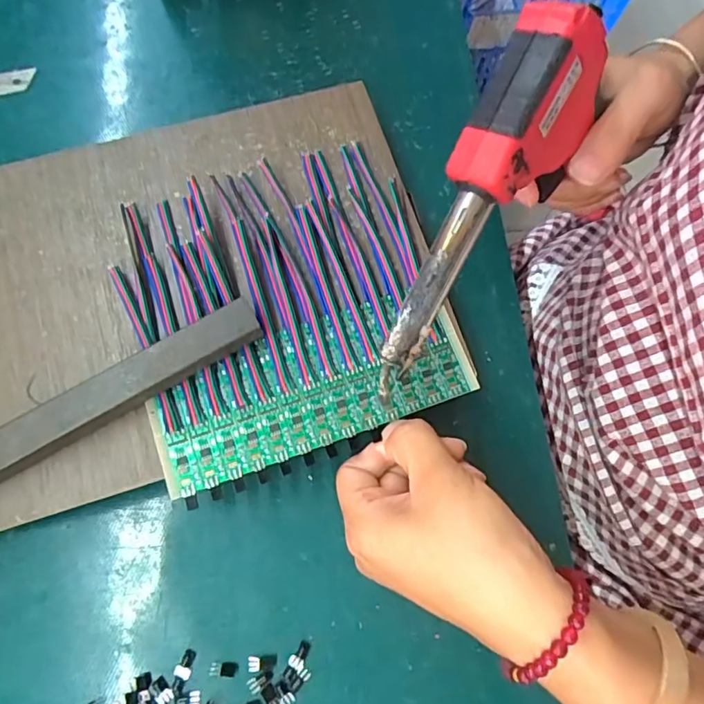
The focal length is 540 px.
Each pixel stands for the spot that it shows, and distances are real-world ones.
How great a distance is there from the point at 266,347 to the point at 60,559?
6.12 inches

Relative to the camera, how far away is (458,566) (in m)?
0.219

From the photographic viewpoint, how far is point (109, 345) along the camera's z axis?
0.939 feet

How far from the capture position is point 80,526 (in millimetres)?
290

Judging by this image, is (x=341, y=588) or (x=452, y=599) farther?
(x=341, y=588)

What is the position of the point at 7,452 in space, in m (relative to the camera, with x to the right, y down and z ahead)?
(-0.160, 0.047, 0.252)

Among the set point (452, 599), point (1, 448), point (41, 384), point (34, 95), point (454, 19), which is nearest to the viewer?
point (452, 599)

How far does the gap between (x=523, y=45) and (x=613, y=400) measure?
7.24 inches

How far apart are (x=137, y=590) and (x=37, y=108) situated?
311 millimetres

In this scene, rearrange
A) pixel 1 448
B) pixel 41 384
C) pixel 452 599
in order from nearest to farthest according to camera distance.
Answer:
1. pixel 452 599
2. pixel 1 448
3. pixel 41 384

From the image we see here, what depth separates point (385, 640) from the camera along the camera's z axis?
0.915 ft

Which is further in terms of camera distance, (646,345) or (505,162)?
(646,345)

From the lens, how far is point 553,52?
0.220 meters

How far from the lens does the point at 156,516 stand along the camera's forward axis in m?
0.293

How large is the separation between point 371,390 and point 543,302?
0.180 metres

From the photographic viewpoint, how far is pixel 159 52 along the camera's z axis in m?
0.380

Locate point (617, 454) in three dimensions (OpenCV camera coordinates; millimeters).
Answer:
(149, 57, 303)

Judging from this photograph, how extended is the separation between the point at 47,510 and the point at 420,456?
0.183m

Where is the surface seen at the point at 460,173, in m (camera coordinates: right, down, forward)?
(0.047, -0.078, 0.238)

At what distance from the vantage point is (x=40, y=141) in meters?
0.358

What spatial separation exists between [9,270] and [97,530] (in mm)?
149

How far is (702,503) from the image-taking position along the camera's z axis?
0.279 metres
